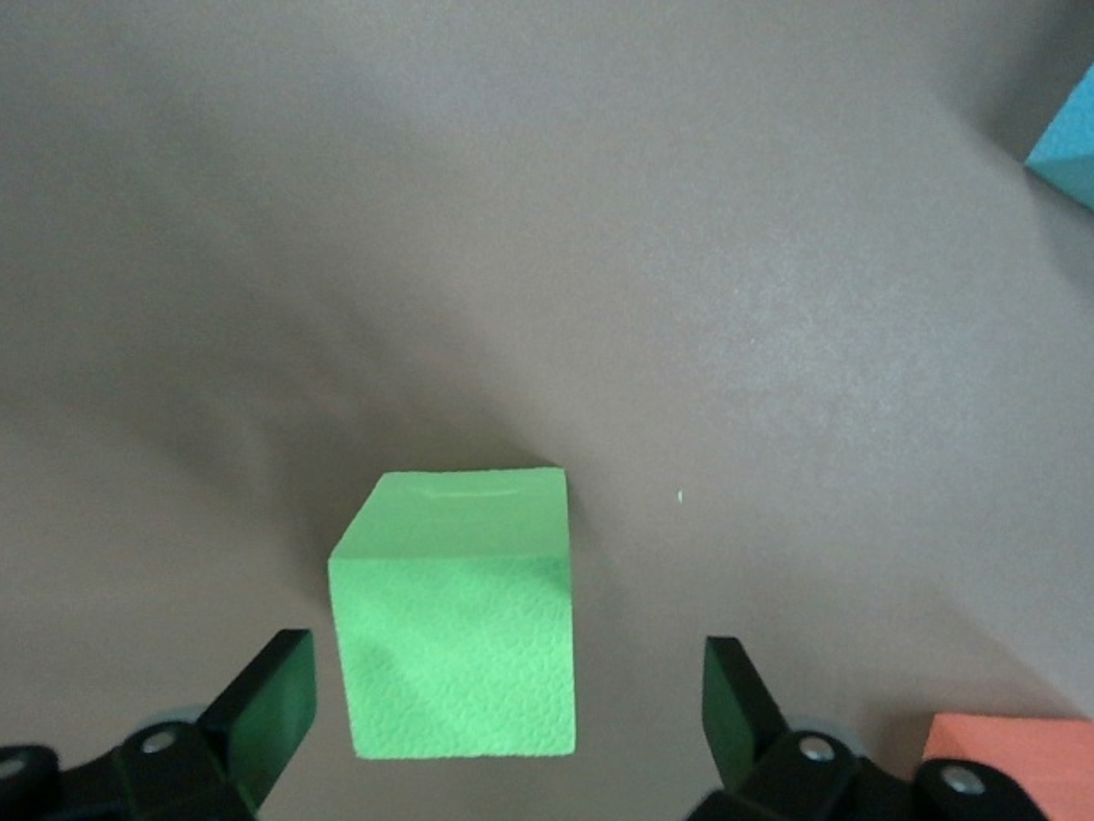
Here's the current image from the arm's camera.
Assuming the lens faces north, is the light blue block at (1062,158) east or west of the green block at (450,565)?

east

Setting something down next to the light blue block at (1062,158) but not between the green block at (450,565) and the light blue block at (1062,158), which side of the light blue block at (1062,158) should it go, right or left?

right

